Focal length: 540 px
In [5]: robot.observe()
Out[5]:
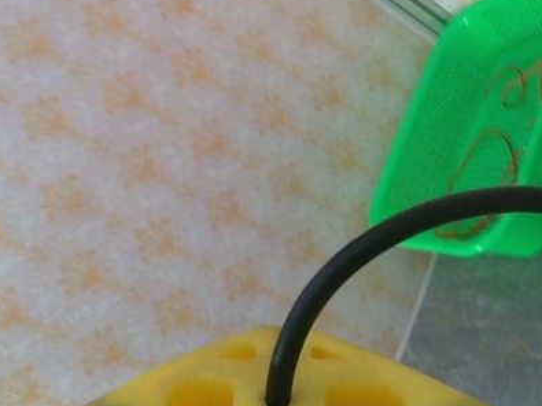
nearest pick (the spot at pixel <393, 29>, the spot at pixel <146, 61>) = spot at pixel <146, 61>
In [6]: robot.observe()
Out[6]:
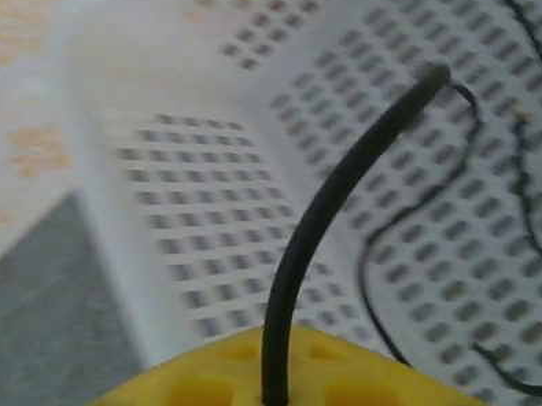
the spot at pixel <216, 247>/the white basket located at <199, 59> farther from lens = white basket located at <199, 59>
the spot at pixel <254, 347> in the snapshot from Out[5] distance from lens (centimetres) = 8.4
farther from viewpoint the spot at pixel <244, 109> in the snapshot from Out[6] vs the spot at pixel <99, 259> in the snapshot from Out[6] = spot at pixel <99, 259> in the snapshot from Out[6]
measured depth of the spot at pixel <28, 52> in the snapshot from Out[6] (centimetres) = 24.9
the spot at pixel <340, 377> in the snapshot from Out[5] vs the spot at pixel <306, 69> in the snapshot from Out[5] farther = spot at pixel <306, 69> in the snapshot from Out[5]
